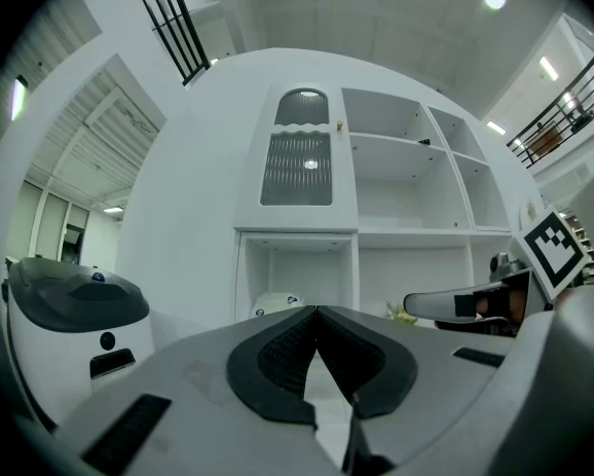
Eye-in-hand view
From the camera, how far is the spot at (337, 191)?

352 mm

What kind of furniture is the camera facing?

A white cabinet with open shelves

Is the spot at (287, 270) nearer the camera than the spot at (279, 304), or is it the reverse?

the spot at (279, 304)

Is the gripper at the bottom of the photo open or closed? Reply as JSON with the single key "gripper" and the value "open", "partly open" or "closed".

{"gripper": "partly open"}

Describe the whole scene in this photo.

A wide fisheye view looks past a grey and black gripper towards a white wall unit with mostly empty open shelves and a door with ribbed glass panels. A white and dark grey machine is at the left, and a black and white square marker is at the right beside a grey device. Dark railings and bright ceiling lights can be seen higher up in the white interior.

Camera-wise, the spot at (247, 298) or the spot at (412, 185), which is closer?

the spot at (247, 298)

